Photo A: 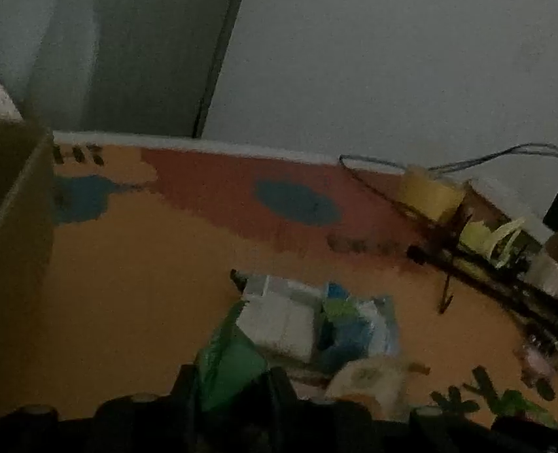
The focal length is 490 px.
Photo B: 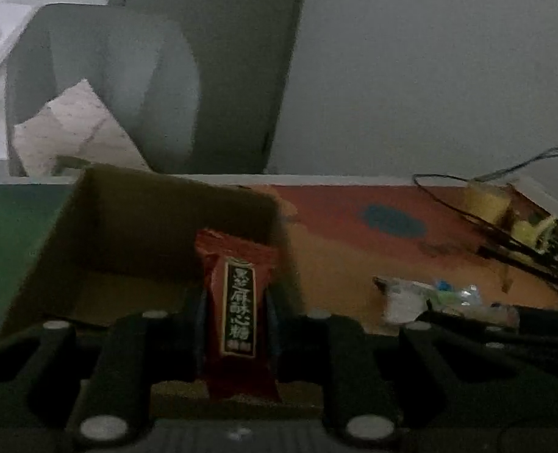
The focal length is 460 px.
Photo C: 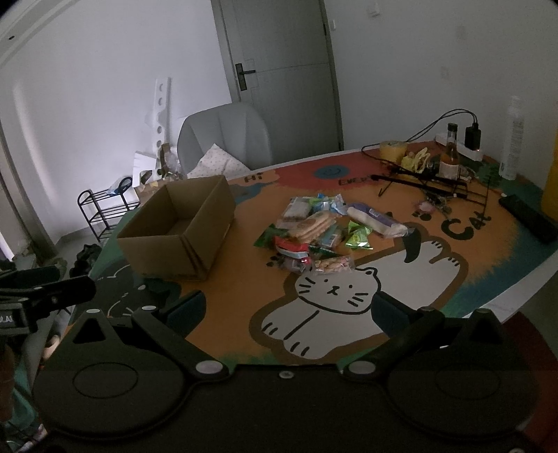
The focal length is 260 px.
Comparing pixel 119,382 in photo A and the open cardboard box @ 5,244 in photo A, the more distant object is pixel 119,382 in photo A.
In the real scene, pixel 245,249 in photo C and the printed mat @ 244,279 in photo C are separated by 3 in, point to point.
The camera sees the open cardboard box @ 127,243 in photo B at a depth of 14 in.
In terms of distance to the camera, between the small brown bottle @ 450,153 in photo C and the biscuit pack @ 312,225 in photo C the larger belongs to the small brown bottle.
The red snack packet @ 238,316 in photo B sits 6 in from the camera.
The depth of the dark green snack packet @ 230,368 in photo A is 5 in.
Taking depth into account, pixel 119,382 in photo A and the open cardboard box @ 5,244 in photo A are 4 in apart.
